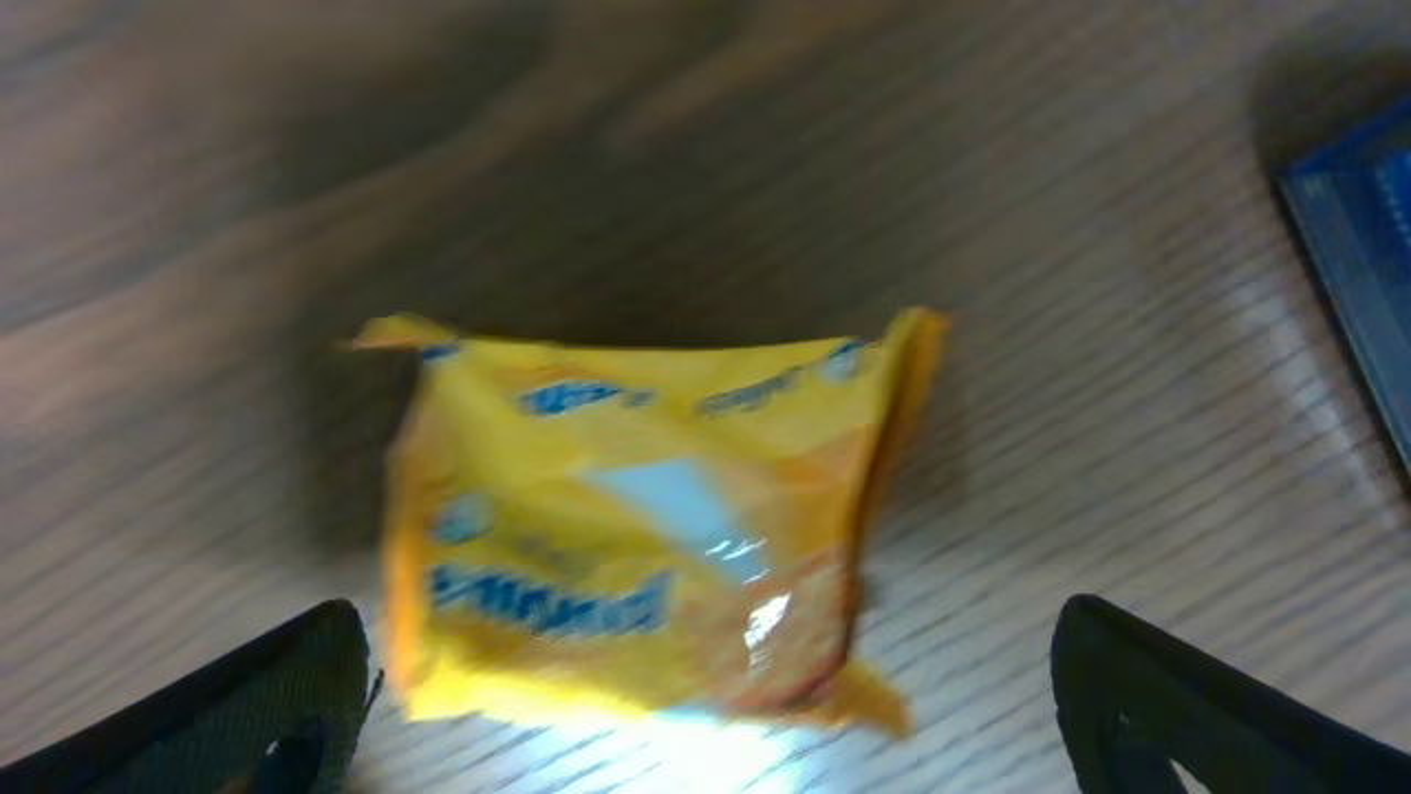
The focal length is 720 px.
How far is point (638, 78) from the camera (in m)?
0.104
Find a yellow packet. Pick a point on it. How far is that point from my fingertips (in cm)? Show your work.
Where the fingertips would meet: at (697, 656), depth ≈ 9.5 cm
Yellow packet: at (633, 486), depth ≈ 8.5 cm
Ahead = object depth − fingertip depth = 8.5 − 9.5 = -1.0 cm
Right of the fingertips ≈ -0.8 cm
Down from the fingertips ≈ -2.4 cm
Total distance = √(ahead² + right² + down²) = √((-1.0)² + (-0.8)² + (-2.4)²) = 2.7 cm
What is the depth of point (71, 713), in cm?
11.6
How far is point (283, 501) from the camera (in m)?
0.112
